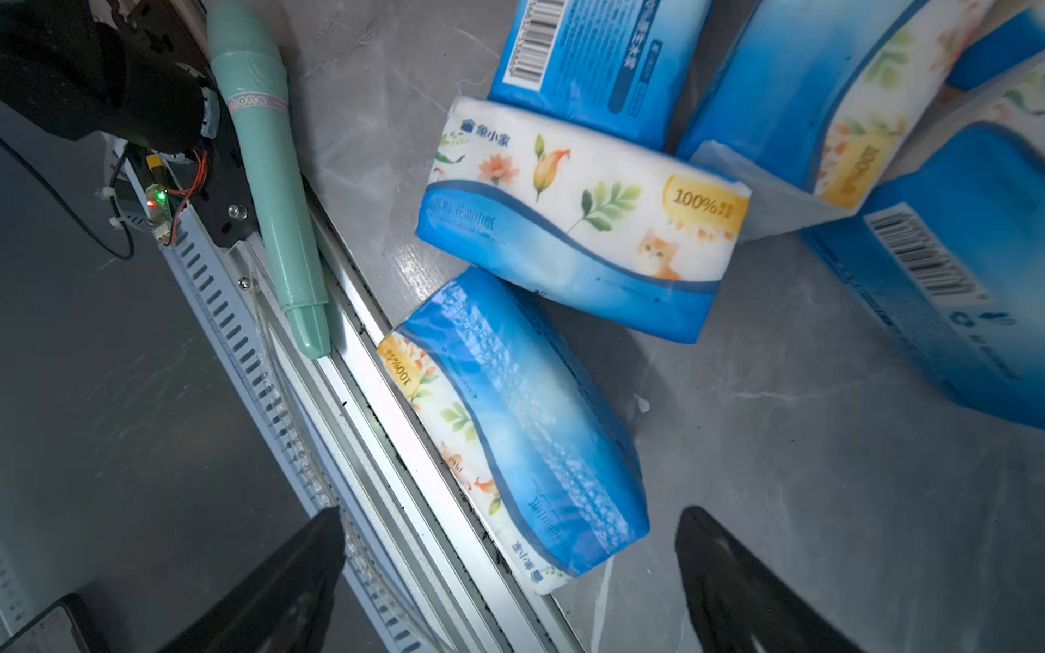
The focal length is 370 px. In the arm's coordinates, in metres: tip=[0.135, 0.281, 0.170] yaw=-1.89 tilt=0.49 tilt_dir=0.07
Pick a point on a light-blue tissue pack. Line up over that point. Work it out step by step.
Light-blue tissue pack: pixel (528, 433)
Going straight down, the gripper lands at: (544, 443)
Offset right in the image ~ -0.008 m
Offset up in the image ~ 0.004 m
Image right, in the arm's axes = (cos(yaw), sin(yaw)) = (cos(-1.89), sin(-1.89)) = (-0.314, -0.949)
Image up, in the arm's axes = (-sin(yaw), cos(yaw)) = (0.949, -0.314)
Move = offset right * image right + offset up * image up = -0.008 * (-0.314, -0.949) + 0.004 * (0.949, -0.314) = (0.006, 0.006) m
Target = tip + move = (0.135, 0.281) + (0.006, 0.006) = (0.141, 0.287) m
Distance to move = sqrt(0.006**2 + 0.006**2) = 0.008 m
Lined up before the move (within 0.02 m)? 0.008 < 0.02, so yes
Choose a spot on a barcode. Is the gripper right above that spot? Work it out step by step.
Barcode: pixel (539, 30)
Going straight down, the gripper lands at: (544, 443)
Offset right in the image ~ -0.006 m
Offset up in the image ~ 0.177 m
Image right, in the arm's axes = (cos(yaw), sin(yaw)) = (cos(-1.89), sin(-1.89)) = (-0.314, -0.949)
Image up, in the arm's axes = (-sin(yaw), cos(yaw)) = (0.949, -0.314)
Move = offset right * image right + offset up * image up = -0.006 * (-0.314, -0.949) + 0.177 * (0.949, -0.314) = (0.170, -0.050) m
Target = tip + move = (0.135, 0.281) + (0.170, -0.050) = (0.305, 0.231) m
Distance to move = sqrt(0.170**2 + (-0.050)**2) = 0.177 m
Lined up (within 0.02 m)? 0.177 >= 0.02, so no
